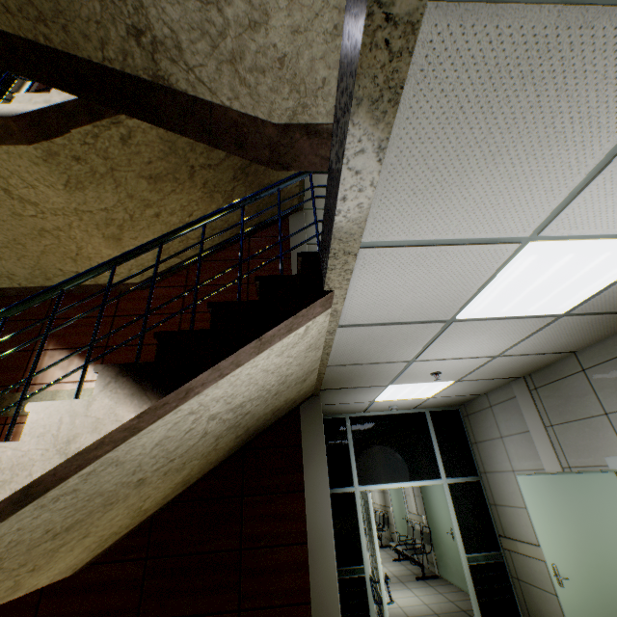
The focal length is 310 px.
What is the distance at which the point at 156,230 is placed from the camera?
430 cm

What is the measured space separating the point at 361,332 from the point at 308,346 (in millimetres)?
533

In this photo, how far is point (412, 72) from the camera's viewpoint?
969 mm

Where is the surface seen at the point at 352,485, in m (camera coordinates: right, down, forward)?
(0.78, 3.13, 5.46)

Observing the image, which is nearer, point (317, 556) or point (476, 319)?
point (476, 319)

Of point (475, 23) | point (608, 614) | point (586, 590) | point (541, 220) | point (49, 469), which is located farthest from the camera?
point (586, 590)

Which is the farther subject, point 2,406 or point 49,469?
point 2,406

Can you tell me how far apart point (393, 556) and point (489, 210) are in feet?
37.4

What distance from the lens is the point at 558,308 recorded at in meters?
2.54

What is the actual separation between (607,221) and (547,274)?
0.48 m

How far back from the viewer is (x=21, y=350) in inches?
173

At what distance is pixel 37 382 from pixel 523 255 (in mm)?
5658

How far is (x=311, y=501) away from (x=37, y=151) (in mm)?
4588

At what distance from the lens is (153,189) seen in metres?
3.84

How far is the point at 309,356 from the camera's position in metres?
2.63

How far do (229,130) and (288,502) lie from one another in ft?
12.5

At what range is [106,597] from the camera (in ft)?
10.4

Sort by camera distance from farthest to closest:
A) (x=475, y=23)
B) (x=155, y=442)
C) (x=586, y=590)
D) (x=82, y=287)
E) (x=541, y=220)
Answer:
(x=82, y=287) → (x=586, y=590) → (x=155, y=442) → (x=541, y=220) → (x=475, y=23)

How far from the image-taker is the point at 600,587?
130 inches

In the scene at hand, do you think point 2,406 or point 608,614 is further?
point 2,406

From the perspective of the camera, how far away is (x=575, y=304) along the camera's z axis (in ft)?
8.21

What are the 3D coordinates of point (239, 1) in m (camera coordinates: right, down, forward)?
(-0.22, -0.99, 1.00)

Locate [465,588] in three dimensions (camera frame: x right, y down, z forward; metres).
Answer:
(3.19, 5.70, 6.27)
